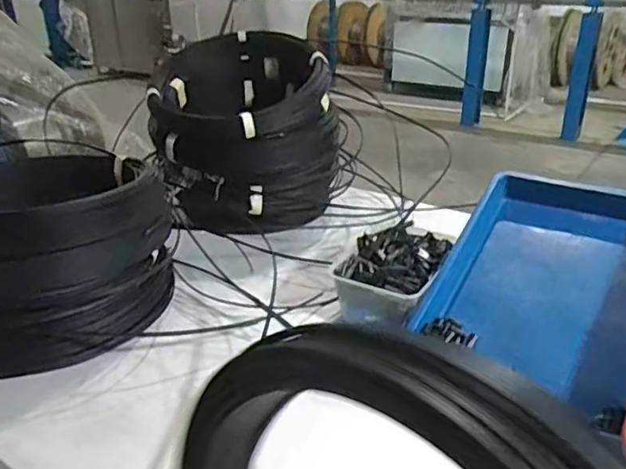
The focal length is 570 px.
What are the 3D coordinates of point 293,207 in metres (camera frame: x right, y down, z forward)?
(-0.031, -0.042, 0.906)

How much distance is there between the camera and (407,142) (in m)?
2.906

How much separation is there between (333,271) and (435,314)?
0.433 feet

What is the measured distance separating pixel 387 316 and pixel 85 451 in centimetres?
36.0

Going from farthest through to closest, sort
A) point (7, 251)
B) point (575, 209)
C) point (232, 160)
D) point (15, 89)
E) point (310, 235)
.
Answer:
point (15, 89) → point (310, 235) → point (232, 160) → point (575, 209) → point (7, 251)

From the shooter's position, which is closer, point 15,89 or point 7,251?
point 7,251

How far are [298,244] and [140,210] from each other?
1.003 ft

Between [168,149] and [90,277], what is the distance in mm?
300

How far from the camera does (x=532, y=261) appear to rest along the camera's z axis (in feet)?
2.249

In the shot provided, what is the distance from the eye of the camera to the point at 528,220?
72.7cm

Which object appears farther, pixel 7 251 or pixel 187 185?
pixel 187 185

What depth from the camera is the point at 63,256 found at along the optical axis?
1.962 feet

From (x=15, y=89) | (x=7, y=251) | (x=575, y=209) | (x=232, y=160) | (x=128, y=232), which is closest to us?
(x=7, y=251)

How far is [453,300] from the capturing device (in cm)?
66.4

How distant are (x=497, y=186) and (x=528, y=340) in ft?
0.699

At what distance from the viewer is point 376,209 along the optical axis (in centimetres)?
101.5

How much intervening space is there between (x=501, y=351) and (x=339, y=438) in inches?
8.43

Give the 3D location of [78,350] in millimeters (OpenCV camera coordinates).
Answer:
(-260, 129, 644)

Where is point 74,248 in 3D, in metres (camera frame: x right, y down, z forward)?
(-0.247, 0.015, 0.605)

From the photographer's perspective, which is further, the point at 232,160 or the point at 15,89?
the point at 15,89

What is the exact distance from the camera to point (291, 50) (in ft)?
3.198

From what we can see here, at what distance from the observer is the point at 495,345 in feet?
2.011

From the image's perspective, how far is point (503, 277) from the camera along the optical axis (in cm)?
68.0
